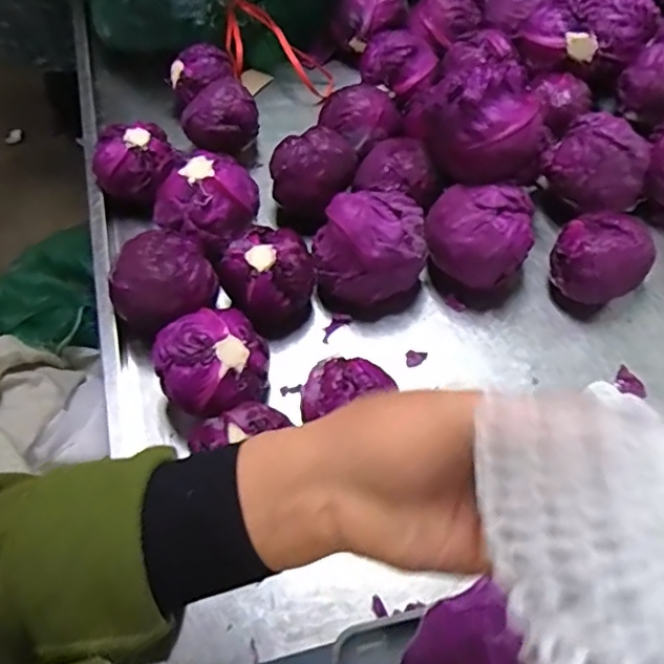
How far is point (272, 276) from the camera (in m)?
0.699
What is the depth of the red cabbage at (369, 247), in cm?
73.9
